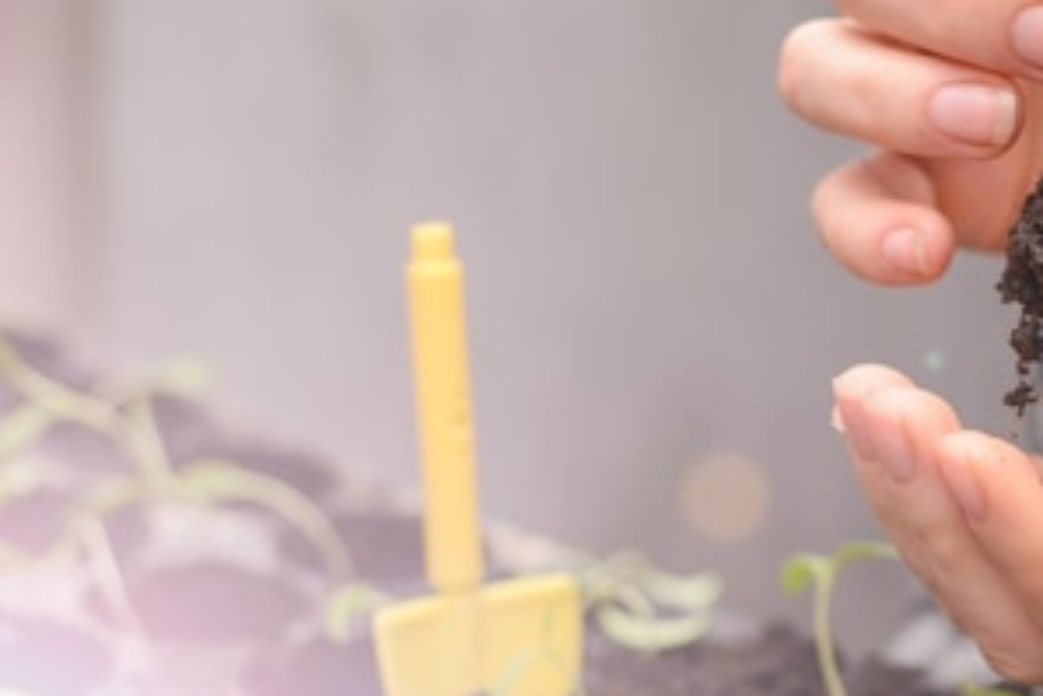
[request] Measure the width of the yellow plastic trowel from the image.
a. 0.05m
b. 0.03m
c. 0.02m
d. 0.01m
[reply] a. 0.05m
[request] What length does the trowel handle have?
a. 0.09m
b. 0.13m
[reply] a. 0.09m
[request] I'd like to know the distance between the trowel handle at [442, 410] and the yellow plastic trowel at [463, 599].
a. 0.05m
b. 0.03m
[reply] a. 0.05m
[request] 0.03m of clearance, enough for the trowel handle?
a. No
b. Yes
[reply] b. Yes
